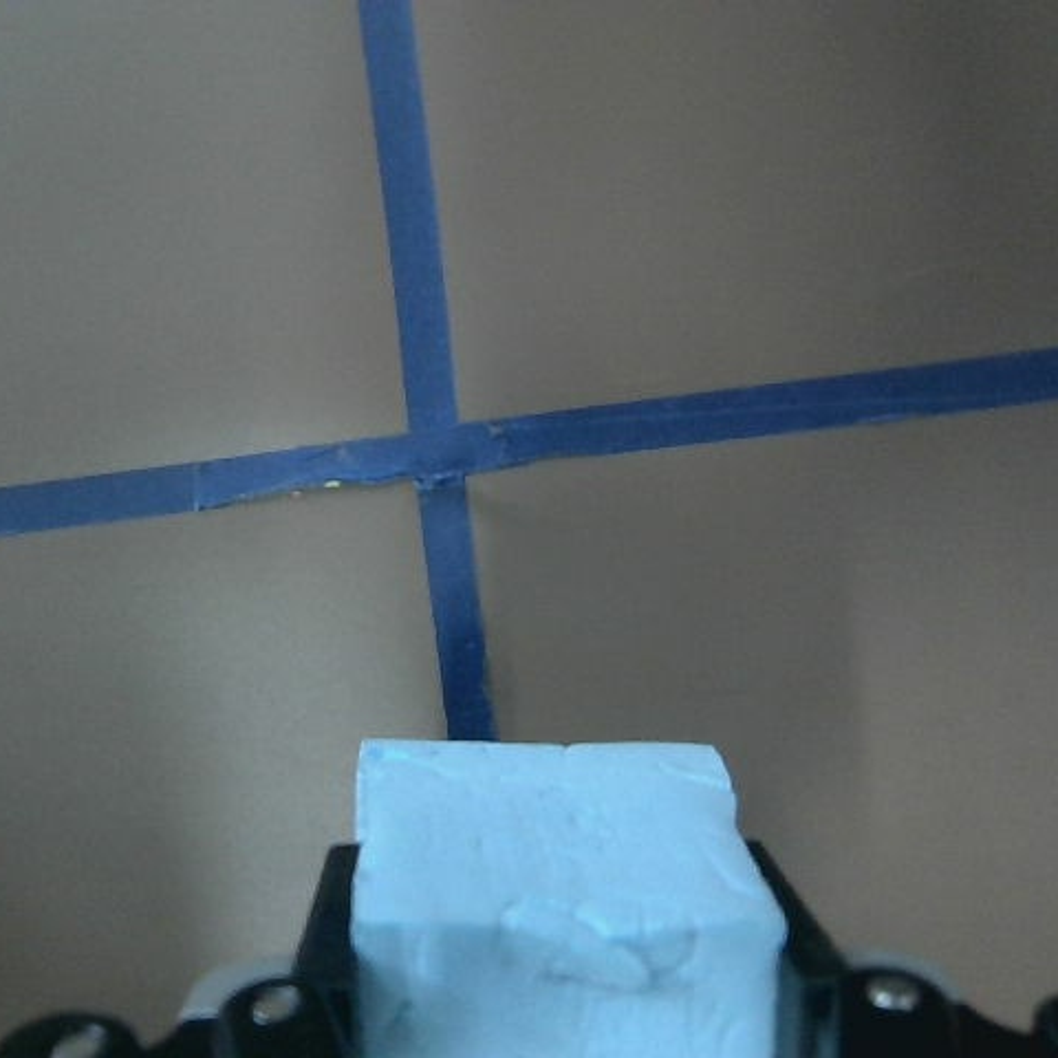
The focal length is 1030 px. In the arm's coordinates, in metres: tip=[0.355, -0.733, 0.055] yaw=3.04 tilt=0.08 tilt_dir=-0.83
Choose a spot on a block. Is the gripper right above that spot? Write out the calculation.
Block: pixel (565, 902)
Going straight down, the gripper lands at: (542, 795)
Error right in the picture ≈ 0.003 m
Error up in the picture ≈ 0.014 m, after correcting for the viewing angle (in raw pixels, the point is below the landing spot)
Picture right, in the arm's axes = (cos(yaw), sin(yaw)) = (cos(3.04), sin(3.04)) = (-0.995, 0.101)
Picture up, in the arm's axes = (-sin(yaw), cos(yaw)) = (-0.101, -0.995)
Move = error right * picture right + error up * picture up = 0.003 * (-0.995, 0.101) + 0.014 * (-0.101, -0.995) = (-0.004, -0.014) m
Goal = tip + move = (0.355, -0.733) + (-0.004, -0.014) = (0.351, -0.747) m
Distance to move = sqrt((-0.004)^2 + (-0.014)^2) = 0.015 m
Lined up (within 0.02 m)? 0.015 < 0.02, so yes
